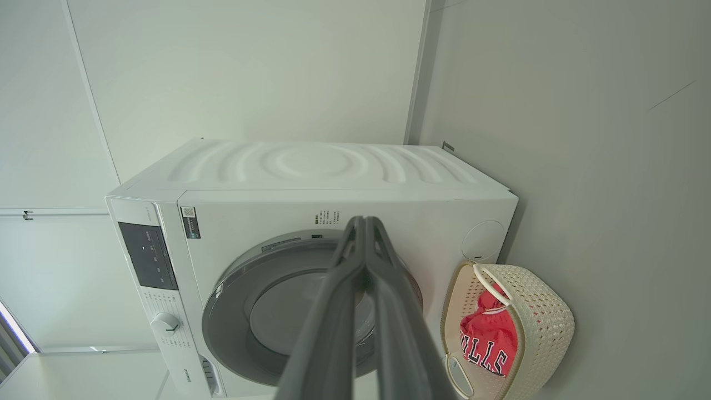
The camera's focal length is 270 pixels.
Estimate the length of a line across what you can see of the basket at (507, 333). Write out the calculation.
Actual size ≈ 26.3 cm
Edges: (441, 329), (571, 337)
Apparent size = √((571 - 441)² + (337 - 329)²) = 130 px
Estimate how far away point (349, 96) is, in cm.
101.2
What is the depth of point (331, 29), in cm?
91.6
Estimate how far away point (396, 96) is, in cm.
102.4
